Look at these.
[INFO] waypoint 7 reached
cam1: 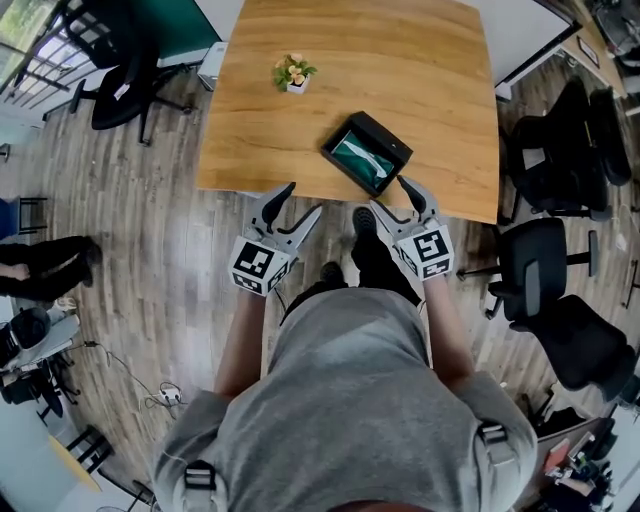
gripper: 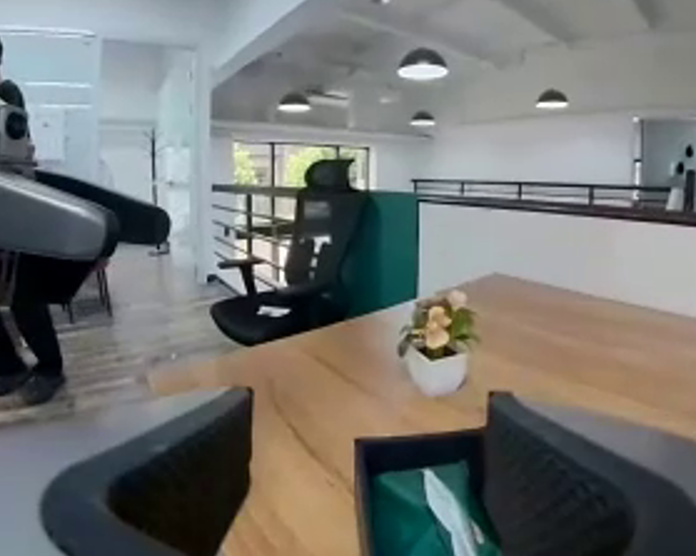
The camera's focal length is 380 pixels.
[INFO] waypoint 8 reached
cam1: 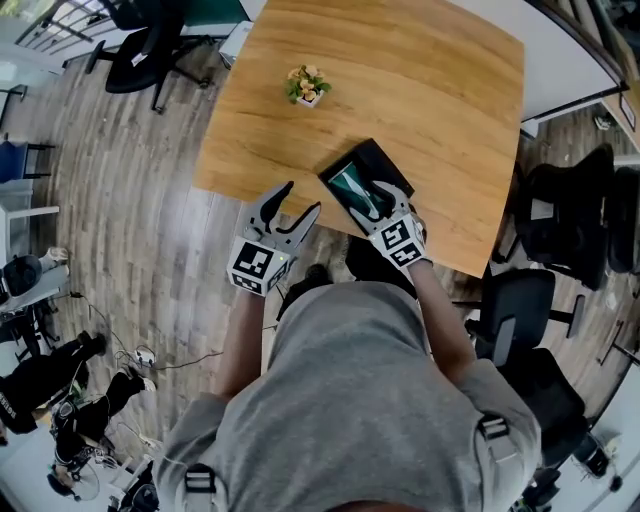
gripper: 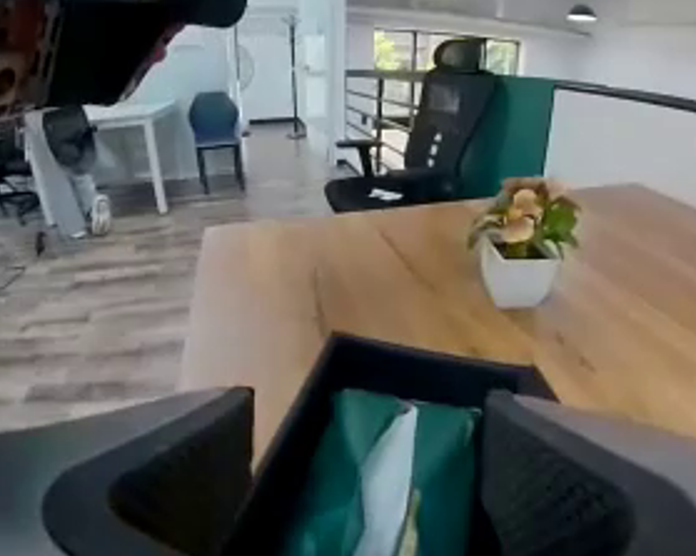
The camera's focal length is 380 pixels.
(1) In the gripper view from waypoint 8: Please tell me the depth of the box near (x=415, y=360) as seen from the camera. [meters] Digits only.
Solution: 0.23
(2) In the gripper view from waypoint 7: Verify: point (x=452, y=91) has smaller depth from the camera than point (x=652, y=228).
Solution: No.
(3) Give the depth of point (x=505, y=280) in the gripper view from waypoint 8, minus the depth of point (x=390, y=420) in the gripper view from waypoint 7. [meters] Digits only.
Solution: -0.12
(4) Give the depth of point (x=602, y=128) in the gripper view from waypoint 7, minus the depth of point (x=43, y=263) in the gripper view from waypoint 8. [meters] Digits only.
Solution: 2.98
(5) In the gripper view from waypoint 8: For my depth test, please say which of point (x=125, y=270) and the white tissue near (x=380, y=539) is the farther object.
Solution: point (x=125, y=270)
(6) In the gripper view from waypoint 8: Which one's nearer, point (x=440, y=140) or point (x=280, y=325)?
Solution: point (x=280, y=325)
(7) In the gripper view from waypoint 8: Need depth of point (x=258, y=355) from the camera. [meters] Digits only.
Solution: 0.36
